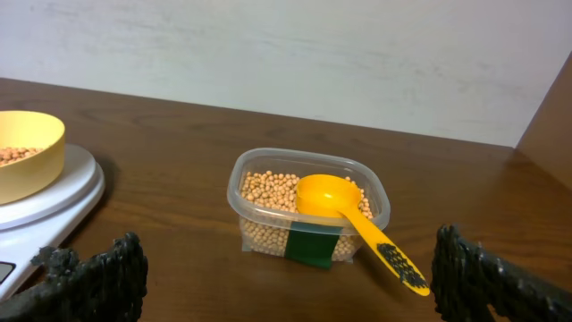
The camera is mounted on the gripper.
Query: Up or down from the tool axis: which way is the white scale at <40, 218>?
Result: down
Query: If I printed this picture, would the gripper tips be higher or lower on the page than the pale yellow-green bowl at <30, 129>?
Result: lower
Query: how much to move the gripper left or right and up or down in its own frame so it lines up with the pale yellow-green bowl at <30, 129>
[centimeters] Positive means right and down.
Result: (-27.8, 2.9)
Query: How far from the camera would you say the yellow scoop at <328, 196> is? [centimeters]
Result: 28.7
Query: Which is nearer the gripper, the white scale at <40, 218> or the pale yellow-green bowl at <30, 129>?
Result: white scale
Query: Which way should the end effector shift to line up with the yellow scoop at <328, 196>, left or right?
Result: right
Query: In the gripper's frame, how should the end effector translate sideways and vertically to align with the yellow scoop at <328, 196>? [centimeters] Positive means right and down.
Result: (4.3, 8.1)
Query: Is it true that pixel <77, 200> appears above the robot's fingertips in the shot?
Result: yes
